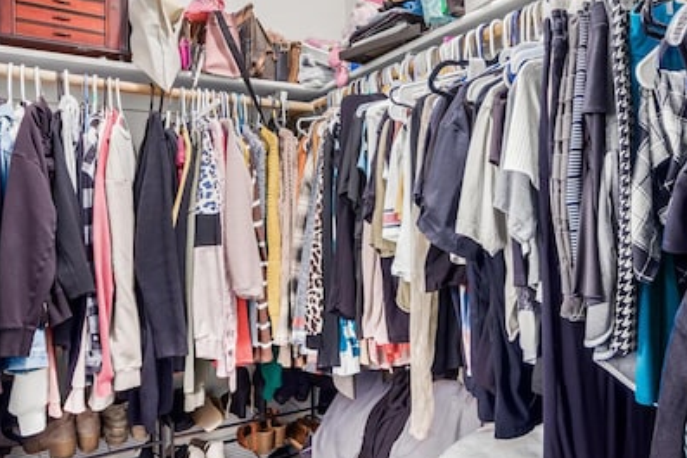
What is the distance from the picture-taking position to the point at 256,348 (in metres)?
1.93

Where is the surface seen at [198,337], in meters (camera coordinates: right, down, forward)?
(-0.50, 0.37, 1.74)

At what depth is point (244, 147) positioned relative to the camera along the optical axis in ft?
6.46

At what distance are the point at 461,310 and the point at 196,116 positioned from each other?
1277mm

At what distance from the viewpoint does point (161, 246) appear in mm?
1693

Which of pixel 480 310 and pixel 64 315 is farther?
pixel 64 315

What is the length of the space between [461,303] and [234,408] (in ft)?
4.71

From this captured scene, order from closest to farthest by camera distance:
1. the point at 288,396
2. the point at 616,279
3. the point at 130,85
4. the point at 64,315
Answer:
the point at 616,279
the point at 64,315
the point at 130,85
the point at 288,396

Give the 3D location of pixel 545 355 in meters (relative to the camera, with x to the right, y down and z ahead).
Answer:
(0.39, 0.24, 0.96)

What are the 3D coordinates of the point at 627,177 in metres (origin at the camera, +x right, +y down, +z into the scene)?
(0.47, -0.09, 0.81)

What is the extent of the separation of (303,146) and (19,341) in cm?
114

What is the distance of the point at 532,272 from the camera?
1.01 meters

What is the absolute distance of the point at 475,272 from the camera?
123 centimetres

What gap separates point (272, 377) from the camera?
2179mm

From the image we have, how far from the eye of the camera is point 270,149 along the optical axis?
6.56 ft

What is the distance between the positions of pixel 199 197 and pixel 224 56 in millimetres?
701

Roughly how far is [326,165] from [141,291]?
2.47 feet

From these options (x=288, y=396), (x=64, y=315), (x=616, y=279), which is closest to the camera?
(x=616, y=279)

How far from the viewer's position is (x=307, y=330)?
1770 millimetres

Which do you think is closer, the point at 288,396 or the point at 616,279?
the point at 616,279

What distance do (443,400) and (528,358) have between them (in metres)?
0.75

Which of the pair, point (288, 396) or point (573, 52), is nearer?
point (573, 52)

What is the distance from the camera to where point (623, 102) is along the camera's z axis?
819 millimetres
